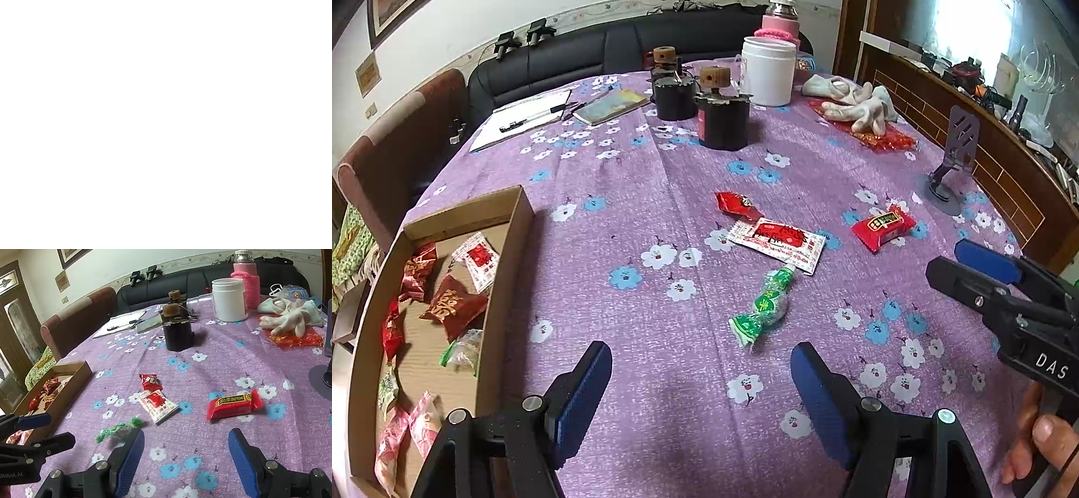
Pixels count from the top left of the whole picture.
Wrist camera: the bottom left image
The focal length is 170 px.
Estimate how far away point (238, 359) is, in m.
0.272
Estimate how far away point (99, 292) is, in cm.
148.2
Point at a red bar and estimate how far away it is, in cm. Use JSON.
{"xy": [233, 405], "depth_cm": 19.1}
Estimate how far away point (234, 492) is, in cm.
13.3
